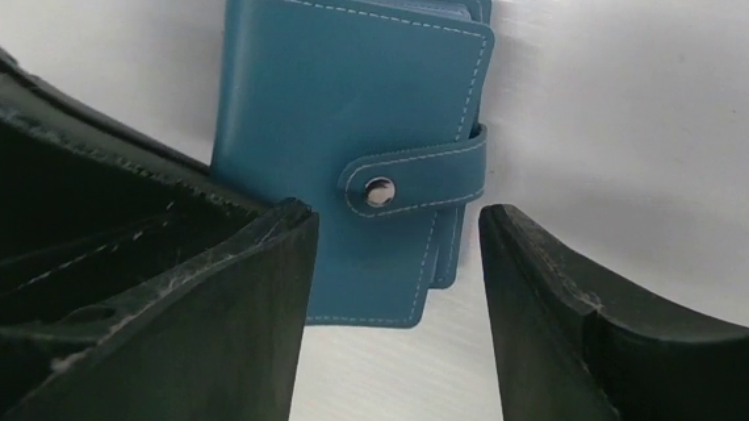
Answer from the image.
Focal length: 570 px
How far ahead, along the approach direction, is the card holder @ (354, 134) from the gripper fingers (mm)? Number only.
23
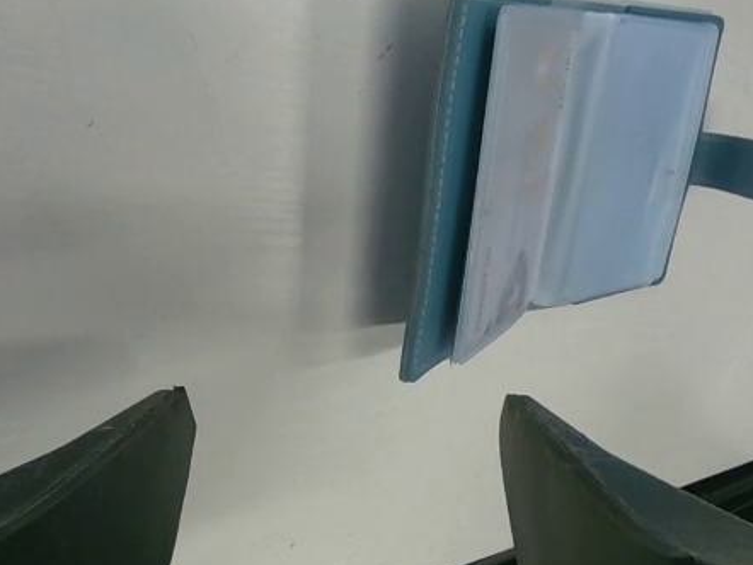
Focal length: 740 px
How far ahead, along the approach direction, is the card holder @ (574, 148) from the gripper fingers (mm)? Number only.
112
